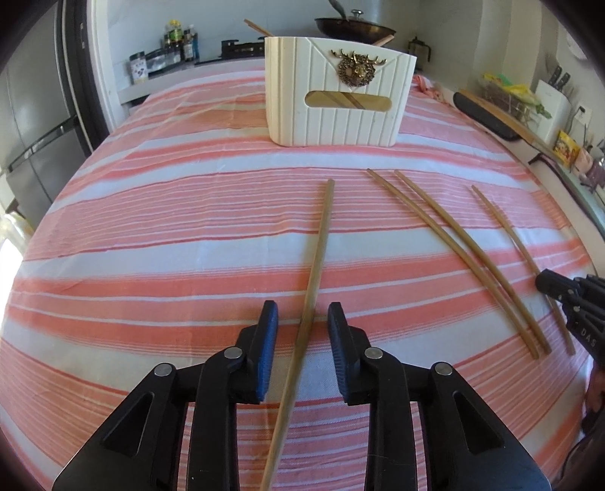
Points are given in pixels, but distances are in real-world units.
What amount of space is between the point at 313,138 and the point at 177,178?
5.84 inches

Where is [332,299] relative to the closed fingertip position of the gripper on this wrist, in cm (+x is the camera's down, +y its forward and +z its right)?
(-0.6, 0.2, 1.9)

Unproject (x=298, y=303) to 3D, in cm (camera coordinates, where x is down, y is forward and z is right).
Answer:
(3.1, 13.1, -0.1)

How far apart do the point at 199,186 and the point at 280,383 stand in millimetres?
174

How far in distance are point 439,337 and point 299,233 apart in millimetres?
116

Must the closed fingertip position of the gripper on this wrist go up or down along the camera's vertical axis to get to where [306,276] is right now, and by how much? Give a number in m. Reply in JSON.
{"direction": "up", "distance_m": 0.019}

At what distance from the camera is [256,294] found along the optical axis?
5.24 inches

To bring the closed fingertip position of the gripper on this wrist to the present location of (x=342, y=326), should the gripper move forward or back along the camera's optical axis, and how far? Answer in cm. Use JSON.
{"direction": "back", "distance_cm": 3.6}

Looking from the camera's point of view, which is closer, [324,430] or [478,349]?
[324,430]

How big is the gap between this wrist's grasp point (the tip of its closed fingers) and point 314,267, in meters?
0.03

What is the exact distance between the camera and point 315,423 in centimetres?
9.0

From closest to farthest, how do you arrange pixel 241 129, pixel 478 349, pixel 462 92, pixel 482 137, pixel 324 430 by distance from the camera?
1. pixel 324 430
2. pixel 478 349
3. pixel 241 129
4. pixel 482 137
5. pixel 462 92

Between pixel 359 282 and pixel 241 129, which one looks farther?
pixel 241 129

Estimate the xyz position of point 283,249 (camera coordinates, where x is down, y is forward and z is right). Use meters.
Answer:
(-0.001, 0.154, -0.011)

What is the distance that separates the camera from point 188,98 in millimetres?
392

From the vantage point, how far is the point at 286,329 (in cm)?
12.1

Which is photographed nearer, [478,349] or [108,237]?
[478,349]

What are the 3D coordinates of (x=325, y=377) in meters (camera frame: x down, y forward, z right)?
(0.065, 0.105, 0.013)

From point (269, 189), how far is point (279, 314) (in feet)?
0.36

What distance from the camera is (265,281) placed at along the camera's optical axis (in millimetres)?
139

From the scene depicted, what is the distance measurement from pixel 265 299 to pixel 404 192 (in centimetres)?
15.9

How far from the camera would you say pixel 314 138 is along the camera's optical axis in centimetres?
23.5

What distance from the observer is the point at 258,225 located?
16.6 centimetres

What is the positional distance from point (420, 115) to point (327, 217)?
0.38 metres

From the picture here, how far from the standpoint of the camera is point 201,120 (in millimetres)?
290

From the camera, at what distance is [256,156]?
224 mm

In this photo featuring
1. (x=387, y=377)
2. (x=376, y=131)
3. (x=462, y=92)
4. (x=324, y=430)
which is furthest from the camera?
(x=462, y=92)
